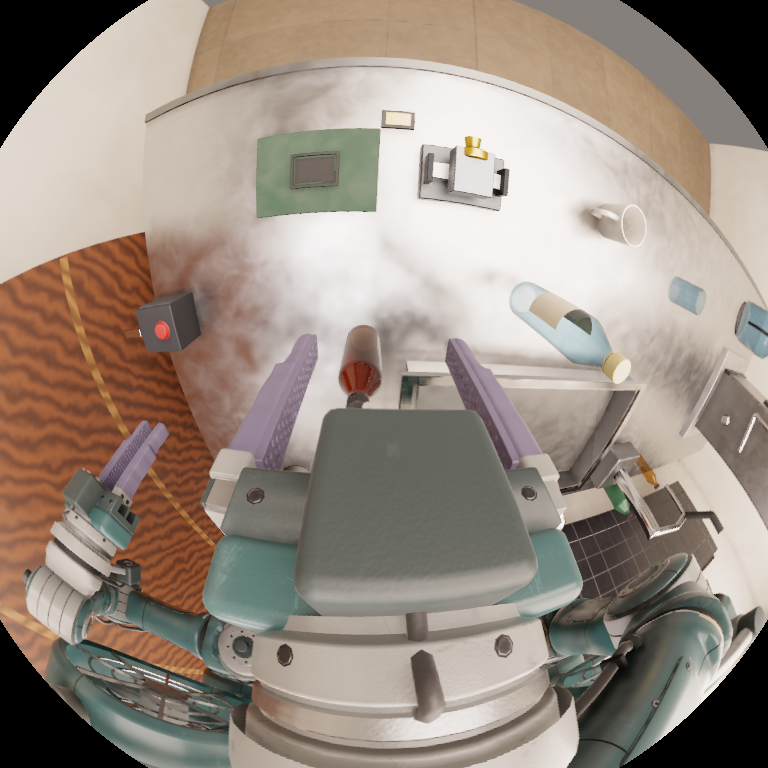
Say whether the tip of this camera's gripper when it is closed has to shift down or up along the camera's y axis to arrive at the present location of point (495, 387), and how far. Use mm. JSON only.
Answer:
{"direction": "down", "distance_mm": 24}

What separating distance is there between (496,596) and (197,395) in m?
0.682

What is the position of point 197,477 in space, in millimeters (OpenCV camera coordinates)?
(-606, 304, 702)

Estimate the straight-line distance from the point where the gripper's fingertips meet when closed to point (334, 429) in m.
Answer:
0.126

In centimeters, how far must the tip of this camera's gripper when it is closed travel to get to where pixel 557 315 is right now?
27.9

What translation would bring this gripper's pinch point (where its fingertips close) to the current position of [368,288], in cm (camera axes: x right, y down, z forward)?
(-2.5, -13.4, 26.0)

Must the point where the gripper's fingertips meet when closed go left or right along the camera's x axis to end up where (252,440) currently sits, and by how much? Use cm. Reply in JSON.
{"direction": "left", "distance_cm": 4.4}

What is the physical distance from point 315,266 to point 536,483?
17.00 inches

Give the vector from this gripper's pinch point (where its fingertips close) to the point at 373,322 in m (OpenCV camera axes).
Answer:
(-0.017, -0.084, 0.294)

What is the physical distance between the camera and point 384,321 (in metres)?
0.461

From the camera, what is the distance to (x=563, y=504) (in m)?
0.065

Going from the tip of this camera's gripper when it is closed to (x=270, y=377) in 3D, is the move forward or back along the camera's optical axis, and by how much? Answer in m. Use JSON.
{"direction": "back", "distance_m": 0.050}

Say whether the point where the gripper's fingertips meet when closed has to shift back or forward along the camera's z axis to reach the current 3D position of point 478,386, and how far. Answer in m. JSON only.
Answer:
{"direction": "back", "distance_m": 0.048}

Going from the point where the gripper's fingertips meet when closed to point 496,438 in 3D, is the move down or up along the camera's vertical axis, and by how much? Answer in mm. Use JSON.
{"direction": "down", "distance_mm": 43}

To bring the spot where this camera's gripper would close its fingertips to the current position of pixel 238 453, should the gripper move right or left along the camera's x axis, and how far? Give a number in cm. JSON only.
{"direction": "left", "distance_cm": 4.5}

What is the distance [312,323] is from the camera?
0.458m

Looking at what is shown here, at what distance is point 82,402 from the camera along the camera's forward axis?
11.31 inches

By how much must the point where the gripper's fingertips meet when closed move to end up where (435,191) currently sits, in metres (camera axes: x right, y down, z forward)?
(0.076, -0.257, 0.154)

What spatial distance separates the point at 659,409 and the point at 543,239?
0.850 m

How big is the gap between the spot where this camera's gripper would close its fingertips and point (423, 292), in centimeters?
30.3
